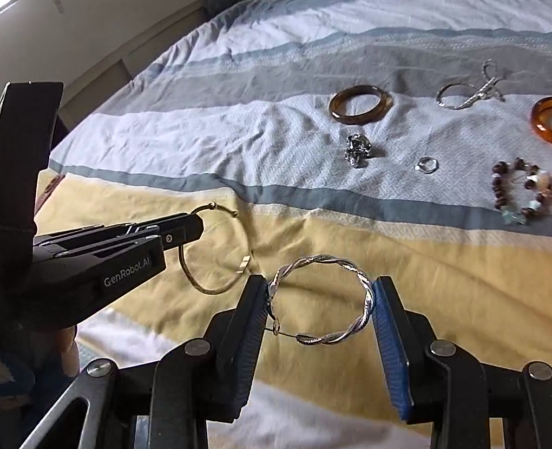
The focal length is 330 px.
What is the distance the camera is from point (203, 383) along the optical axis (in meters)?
0.072

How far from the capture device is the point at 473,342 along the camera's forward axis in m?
0.172

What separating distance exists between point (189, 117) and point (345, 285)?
0.446 metres

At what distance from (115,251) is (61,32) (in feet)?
5.204

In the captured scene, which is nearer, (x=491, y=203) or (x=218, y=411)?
(x=218, y=411)

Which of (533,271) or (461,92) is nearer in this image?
(533,271)

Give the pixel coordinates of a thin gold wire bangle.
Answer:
(218, 249)

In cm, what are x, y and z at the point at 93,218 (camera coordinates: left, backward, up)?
(27.5, -44.9, 0.5)

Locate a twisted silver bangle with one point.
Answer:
[328,301]

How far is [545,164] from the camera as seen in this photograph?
0.735 ft

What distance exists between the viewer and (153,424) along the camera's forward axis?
0.176 feet

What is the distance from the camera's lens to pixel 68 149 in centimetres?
72.1

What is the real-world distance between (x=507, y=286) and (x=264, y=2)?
1.400 meters

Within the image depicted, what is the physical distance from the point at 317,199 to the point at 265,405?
0.187m

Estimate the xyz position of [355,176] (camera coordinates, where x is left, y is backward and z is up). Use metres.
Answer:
(-0.075, -0.310, 0.046)

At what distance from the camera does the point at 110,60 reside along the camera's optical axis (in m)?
1.373

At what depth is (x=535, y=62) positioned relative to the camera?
31.5 centimetres

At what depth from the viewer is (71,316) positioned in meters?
0.104

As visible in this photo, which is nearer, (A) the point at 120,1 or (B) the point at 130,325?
(B) the point at 130,325
